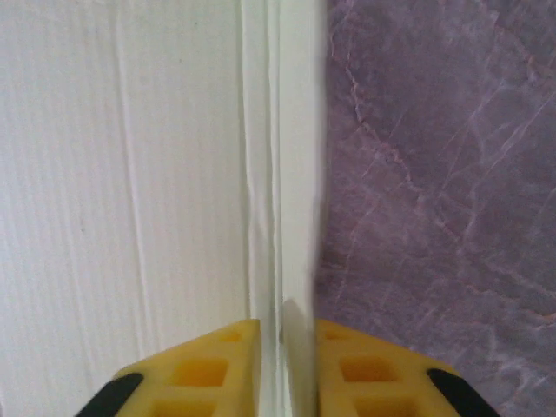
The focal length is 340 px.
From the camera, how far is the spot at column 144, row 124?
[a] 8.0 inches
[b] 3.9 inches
b
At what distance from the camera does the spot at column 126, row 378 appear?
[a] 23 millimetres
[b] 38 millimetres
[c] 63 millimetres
c
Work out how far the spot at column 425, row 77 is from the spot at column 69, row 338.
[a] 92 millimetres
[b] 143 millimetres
b
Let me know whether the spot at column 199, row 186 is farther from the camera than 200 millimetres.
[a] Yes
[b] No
b
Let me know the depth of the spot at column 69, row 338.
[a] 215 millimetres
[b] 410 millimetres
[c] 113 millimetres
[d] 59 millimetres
c
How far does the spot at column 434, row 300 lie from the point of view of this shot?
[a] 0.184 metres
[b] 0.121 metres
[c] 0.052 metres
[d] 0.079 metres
b
